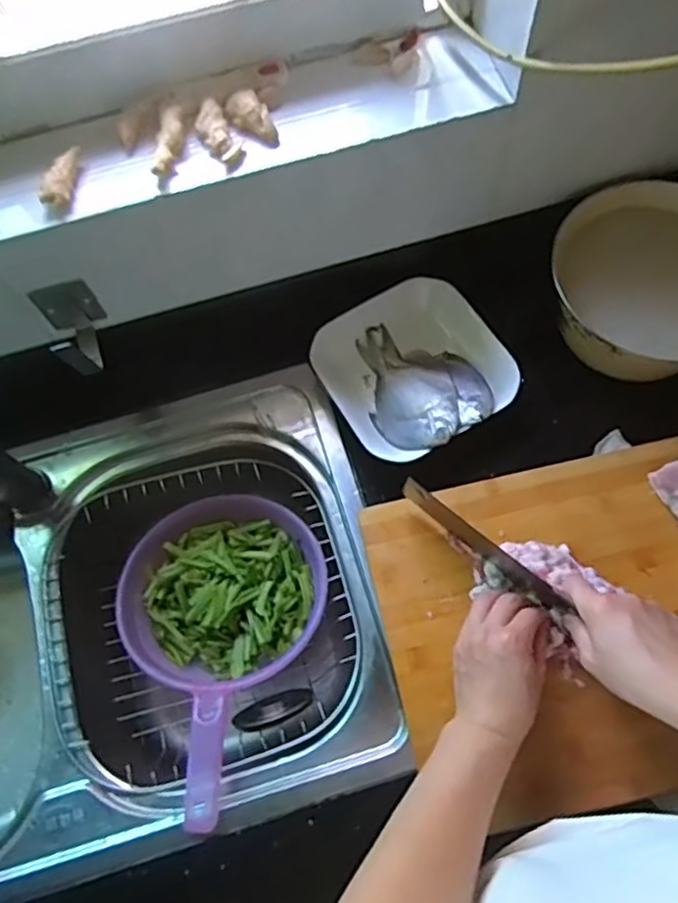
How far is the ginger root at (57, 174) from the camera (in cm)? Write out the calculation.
Edge pixels: (74, 145), (56, 210)
True span ≈ 5.4 cm
Span in the image = sqrt((74 - 56)^2 + (210 - 145)^2) = 67 px
Focal length ≈ 660 px
Distance from the camera = focal length * true span / span in the image = 660 * 5.4 / 67 = 53.2 cm
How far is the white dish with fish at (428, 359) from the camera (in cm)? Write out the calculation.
Edge pixels: (341, 413), (485, 322)
True span ≈ 17.6 cm
Span in the image = sqrt((485 - 341)^2 + (413 - 322)^2) = 170 px
Distance from the camera = focal length * true span / span in the image = 660 * 17.6 / 170 = 68.3 cm
